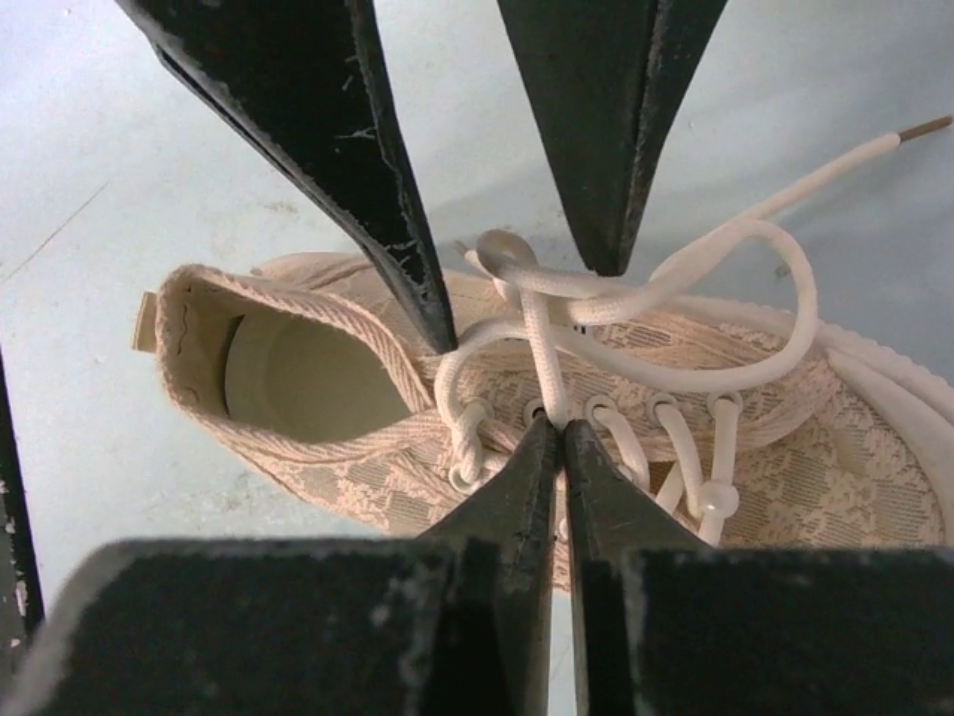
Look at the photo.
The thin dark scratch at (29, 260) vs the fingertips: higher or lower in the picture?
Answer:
higher
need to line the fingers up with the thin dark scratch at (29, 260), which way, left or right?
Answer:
left
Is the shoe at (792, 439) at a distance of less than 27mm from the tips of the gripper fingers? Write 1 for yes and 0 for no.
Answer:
0
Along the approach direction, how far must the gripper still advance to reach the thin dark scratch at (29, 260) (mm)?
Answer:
132
